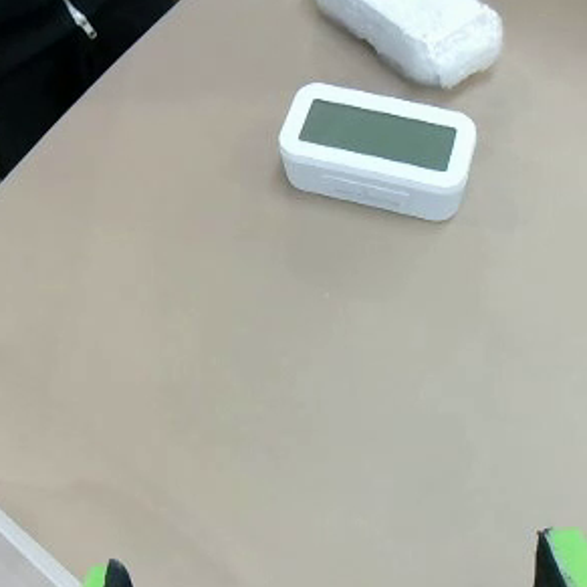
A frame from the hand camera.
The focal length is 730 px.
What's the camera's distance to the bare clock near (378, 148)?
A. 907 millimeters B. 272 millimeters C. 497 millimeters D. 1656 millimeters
C. 497 millimeters
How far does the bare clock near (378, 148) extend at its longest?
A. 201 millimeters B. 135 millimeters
B. 135 millimeters
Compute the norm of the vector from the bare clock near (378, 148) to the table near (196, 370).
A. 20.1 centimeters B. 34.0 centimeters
A. 20.1 centimeters
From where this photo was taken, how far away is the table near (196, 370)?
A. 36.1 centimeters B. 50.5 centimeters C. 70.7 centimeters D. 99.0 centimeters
B. 50.5 centimeters
